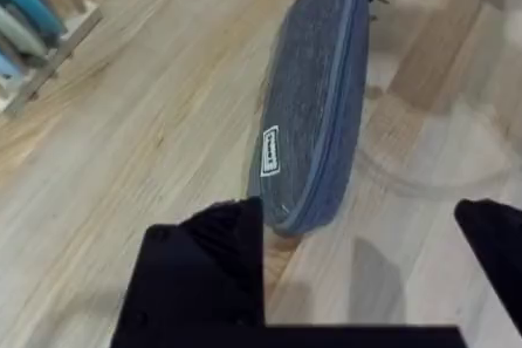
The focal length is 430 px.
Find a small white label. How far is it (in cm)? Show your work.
Location: (269, 165)
Endpoints: (270, 128), (270, 175)
Span in the image = 175 - 128 = 47 px
Actual span ≈ 3.7 cm
Depth = focal length · actual span / span in the image = 430 · 3.7 / 47 = 33.9 cm
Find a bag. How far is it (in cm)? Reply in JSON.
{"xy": [300, 171], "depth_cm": 29.3}
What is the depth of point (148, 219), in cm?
34.4
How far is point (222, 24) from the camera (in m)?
0.413
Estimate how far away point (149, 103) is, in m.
0.378
